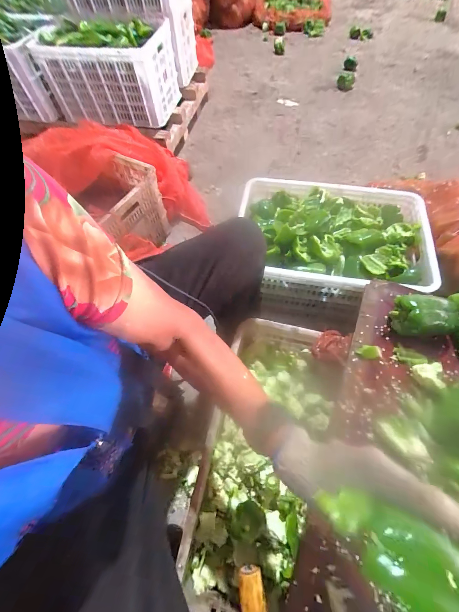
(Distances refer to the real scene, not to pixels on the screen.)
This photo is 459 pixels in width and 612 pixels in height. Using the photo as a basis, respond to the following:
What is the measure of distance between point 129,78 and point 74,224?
46.34 inches

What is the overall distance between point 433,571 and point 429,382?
322 mm

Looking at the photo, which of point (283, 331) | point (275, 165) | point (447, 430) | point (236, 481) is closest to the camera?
point (447, 430)

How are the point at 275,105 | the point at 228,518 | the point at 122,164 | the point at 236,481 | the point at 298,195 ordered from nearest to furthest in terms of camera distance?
the point at 228,518, the point at 236,481, the point at 298,195, the point at 122,164, the point at 275,105

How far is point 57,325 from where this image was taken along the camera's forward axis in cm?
21.9

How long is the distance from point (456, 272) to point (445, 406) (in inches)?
14.54

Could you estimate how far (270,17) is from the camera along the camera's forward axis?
1.887 meters

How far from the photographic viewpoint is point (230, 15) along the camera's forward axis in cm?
191.7

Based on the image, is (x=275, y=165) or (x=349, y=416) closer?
(x=349, y=416)

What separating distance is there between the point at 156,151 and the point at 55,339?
42.04 inches

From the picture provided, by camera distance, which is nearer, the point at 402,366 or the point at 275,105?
the point at 402,366

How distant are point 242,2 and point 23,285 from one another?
8.539 ft

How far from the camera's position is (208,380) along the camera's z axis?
32.7cm

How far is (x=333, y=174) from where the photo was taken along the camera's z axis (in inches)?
54.15

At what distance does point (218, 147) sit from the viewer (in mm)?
1367

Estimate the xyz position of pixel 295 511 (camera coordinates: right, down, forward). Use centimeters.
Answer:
(11.7, 36.7, 47.5)

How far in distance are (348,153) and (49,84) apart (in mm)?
1423

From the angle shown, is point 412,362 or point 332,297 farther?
point 332,297

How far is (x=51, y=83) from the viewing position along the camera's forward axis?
43.41 inches

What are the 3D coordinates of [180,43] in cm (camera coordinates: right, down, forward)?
(-23.1, -124.1, 125.6)

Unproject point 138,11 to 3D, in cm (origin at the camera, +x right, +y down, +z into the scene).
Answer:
(-36.6, -118.8, 107.2)

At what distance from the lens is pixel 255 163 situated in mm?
1358

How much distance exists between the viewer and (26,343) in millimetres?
200
